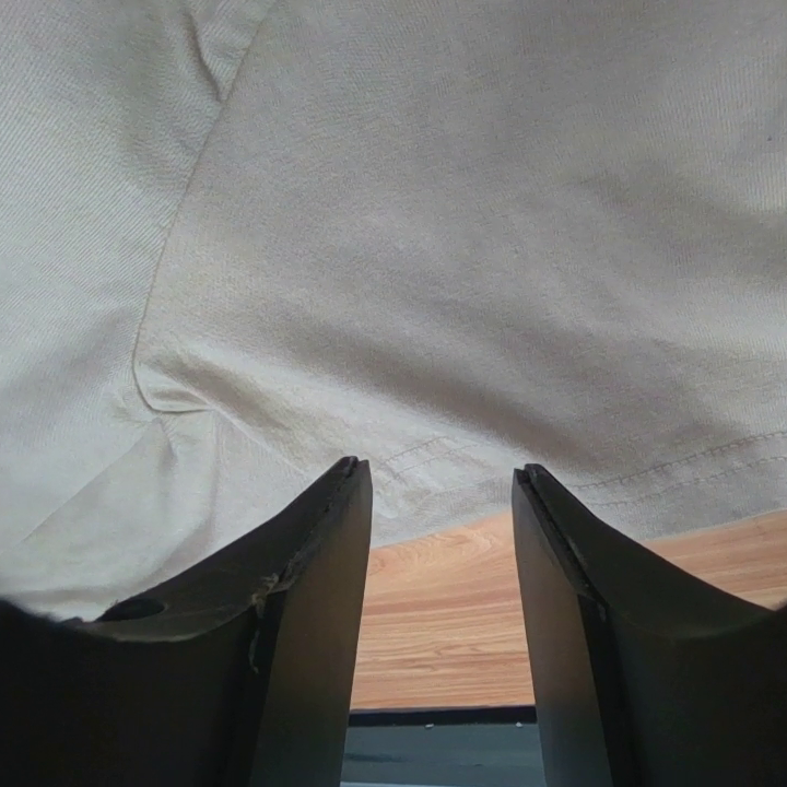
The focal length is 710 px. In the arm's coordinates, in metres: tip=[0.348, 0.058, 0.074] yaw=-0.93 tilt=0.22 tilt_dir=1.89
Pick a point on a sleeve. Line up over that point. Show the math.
Sleeve: at (538, 294)
Spot straight below the gripper: (484, 297)
Error right in the picture ≈ 0.015 m
Error up in the picture ≈ 0.003 m
Picture right, in the arm's axes = (cos(yaw), sin(yaw)) = (cos(-0.93), sin(-0.93)) = (0.598, -0.802)
Picture up, in the arm's axes = (-sin(yaw), cos(yaw)) = (0.802, 0.598)
Move = error right × picture right + error up × picture up = 0.015 × (0.598, -0.802) + 0.003 × (0.802, 0.598) = (0.011, -0.010) m
Target = tip + move = (0.348, 0.058) + (0.011, -0.010) = (0.359, 0.048) m
Distance to move = √(0.011² + (-0.010)²) = 0.015 m
Already lined up (within 0.02 m)? 0.015 < 0.02, so yes
